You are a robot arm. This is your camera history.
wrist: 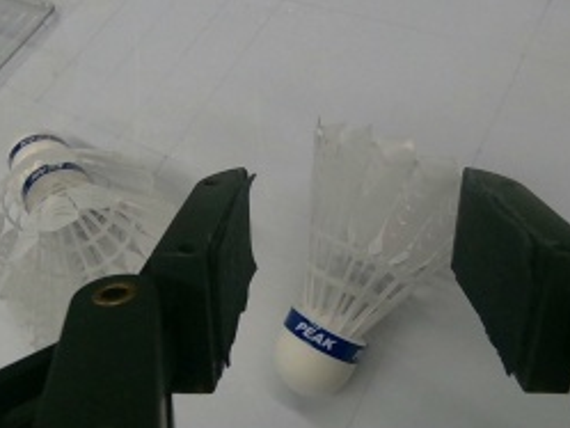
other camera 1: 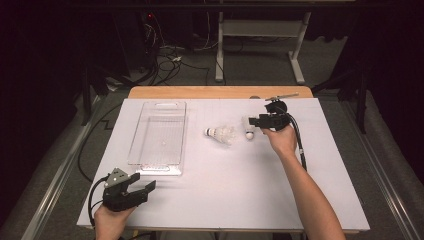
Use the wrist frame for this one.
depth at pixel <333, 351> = 14.4 cm
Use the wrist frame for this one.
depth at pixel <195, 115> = 22.9 cm
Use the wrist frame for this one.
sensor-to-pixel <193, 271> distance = 7.5 cm
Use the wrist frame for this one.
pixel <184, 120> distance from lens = 22.9 cm
